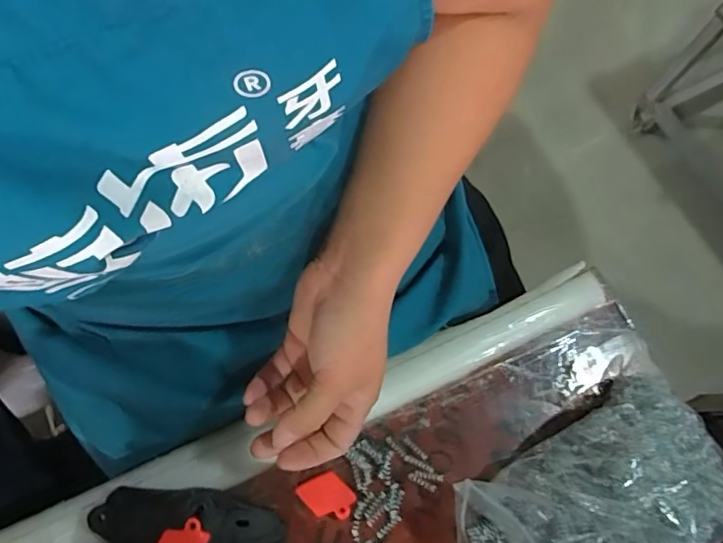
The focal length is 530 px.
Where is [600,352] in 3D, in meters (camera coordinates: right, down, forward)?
(0.196, 0.067, 0.449)

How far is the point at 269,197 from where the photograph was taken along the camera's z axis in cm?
29.8

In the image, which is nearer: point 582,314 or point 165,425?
point 165,425

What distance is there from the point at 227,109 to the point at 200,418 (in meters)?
0.274

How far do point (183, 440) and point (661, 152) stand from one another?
4.667ft

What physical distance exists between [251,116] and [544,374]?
339mm

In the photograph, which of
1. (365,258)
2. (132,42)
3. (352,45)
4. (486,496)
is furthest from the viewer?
(486,496)

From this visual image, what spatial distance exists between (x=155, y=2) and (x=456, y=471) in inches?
14.67

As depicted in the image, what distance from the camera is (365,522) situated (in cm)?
39.9

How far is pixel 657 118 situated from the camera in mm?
1340

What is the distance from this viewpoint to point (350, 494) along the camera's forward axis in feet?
1.312

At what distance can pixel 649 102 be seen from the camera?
133.3 cm

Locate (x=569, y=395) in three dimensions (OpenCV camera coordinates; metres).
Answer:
(0.167, 0.100, 0.440)

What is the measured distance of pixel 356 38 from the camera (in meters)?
0.206

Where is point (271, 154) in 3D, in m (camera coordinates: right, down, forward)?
(-0.042, -0.053, 0.241)

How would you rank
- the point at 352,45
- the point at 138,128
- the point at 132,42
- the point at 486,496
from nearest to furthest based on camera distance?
the point at 132,42
the point at 138,128
the point at 352,45
the point at 486,496

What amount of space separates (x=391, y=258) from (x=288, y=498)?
0.713 ft

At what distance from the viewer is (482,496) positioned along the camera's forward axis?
375mm

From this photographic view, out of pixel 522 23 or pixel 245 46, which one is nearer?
pixel 245 46

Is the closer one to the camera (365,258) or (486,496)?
(365,258)

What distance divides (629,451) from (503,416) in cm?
9.0

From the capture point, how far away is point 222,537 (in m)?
0.368

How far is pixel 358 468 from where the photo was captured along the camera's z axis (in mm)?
407
